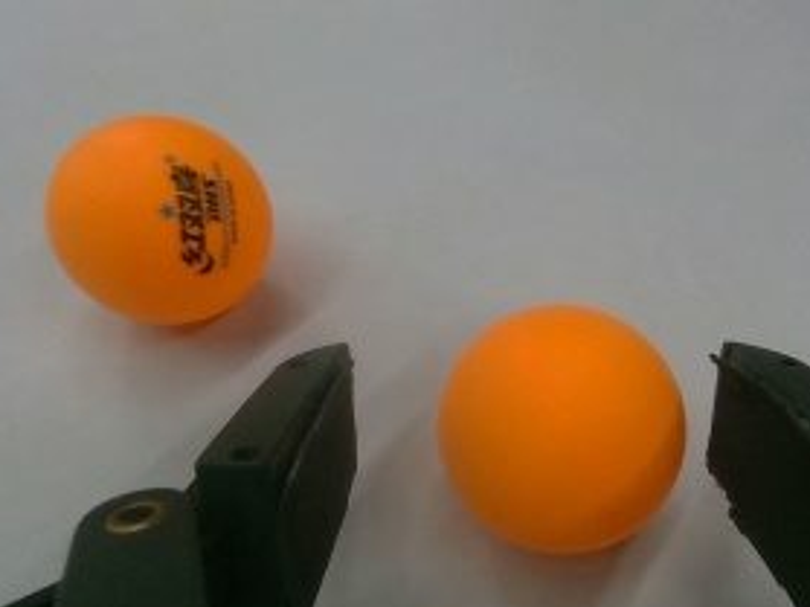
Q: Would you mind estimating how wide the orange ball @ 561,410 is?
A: The orange ball @ 561,410 is roughly 3.7 cm across.
